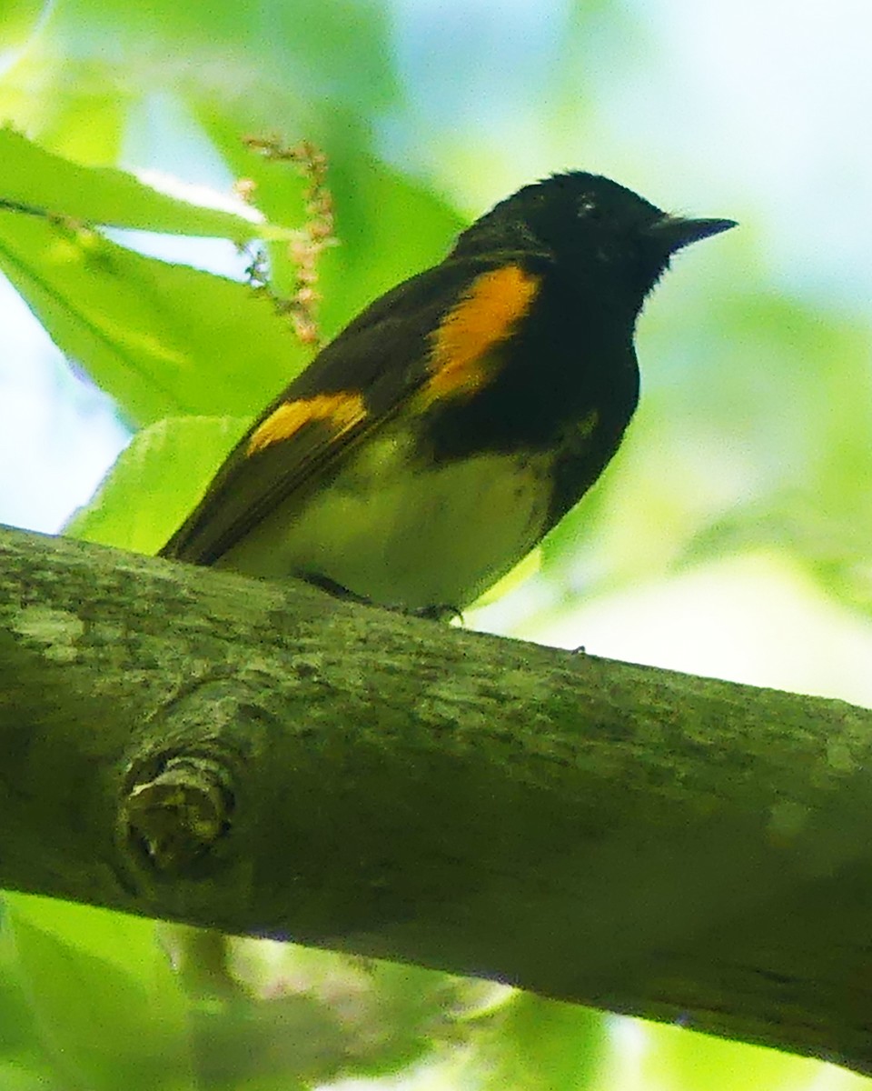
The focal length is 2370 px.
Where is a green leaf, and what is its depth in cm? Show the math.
Pixel: (156, 482)
Edges: (91, 541), (236, 416)
Size in pixels = √((236 − 91)² + (541 − 416)²) = 191 px
Actual size ≈ 3.1 cm
Depth = focal length × actual size ÷ size in pixels = 2370 × 3.1 ÷ 191 = 38.5 cm
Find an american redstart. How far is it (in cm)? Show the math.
Pixel: (453, 407)
Edges: (244, 573), (667, 215)
Size in pixels = √((667 − 244)² + (573 − 215)²) = 554 px
Actual size ≈ 10.6 cm
Depth = focal length × actual size ÷ size in pixels = 2370 × 10.6 ÷ 554 = 45.3 cm
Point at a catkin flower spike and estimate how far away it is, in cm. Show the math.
Pixel: (304, 236)
Edges: (300, 143), (306, 344)
Size in pixels = √((306 − 300)² + (344 − 143)²) = 201 px
Actual size ≈ 3.4 cm
Depth = focal length × actual size ÷ size in pixels = 2370 × 3.4 ÷ 201 = 40.1 cm
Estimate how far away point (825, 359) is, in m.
0.491
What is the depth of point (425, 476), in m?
0.442
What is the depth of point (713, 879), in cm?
30.0
